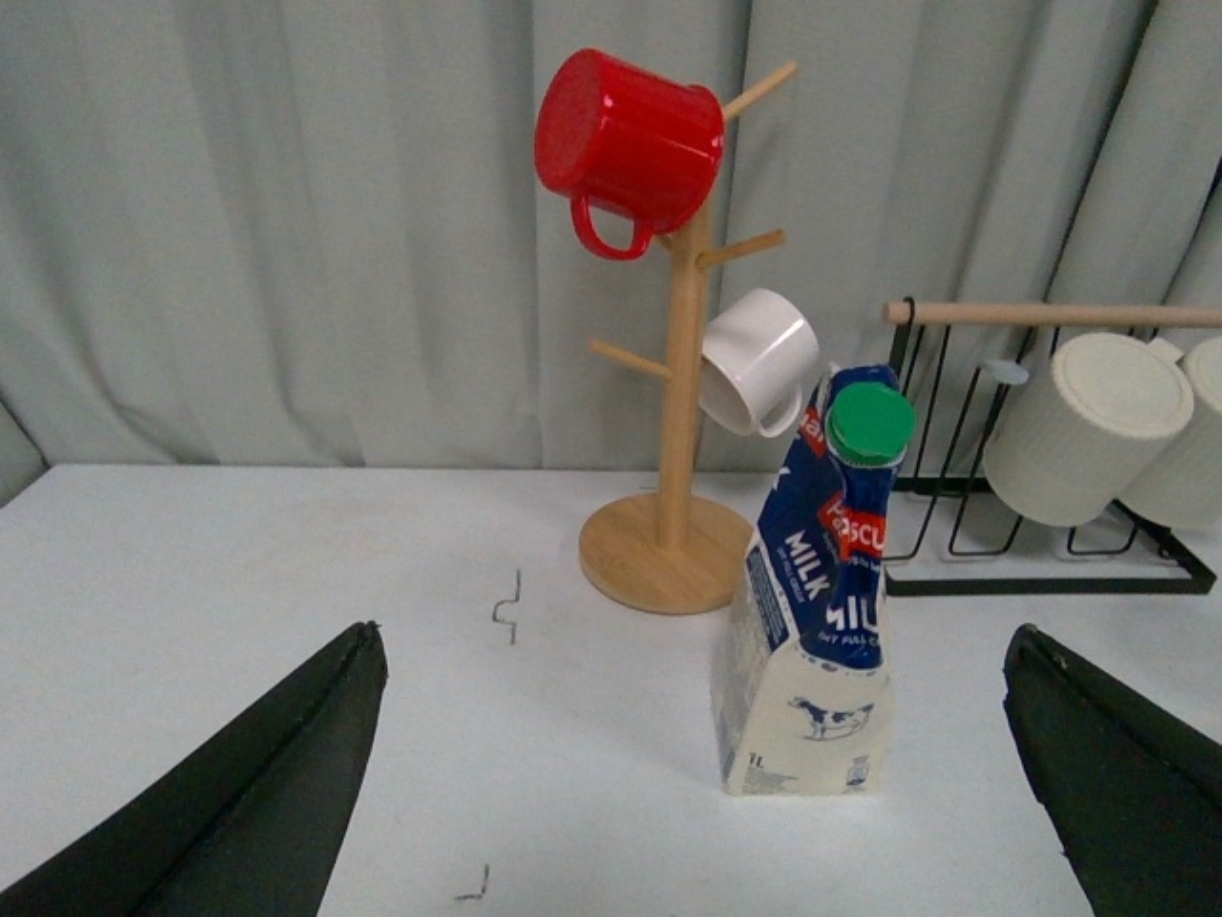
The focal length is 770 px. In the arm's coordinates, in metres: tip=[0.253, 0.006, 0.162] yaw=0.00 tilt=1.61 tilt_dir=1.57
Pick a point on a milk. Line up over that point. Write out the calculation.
Milk: at (818, 623)
Where the gripper would land: below the image
Offset right in the image: about 0.081 m
Offset up in the image: about 0.164 m
Image right, in the arm's axes = (cos(yaw), sin(yaw)) = (cos(0.00), sin(0.00)) = (1.000, 0.000)
Image up, in the arm's axes = (-sin(yaw), cos(yaw)) = (0.000, 1.000)
Move = offset right * image right + offset up * image up = 0.081 * (1.000, 0.000) + 0.164 * (0.000, 1.000) = (0.081, 0.164) m
New position = tip + move = (0.253, 0.006) + (0.081, 0.164) = (0.334, 0.170) m
Length of the move = sqrt(0.081^2 + 0.164^2) = 0.183 m
Lined up already (within 0.02 m)? 0.183 >= 0.02, so no
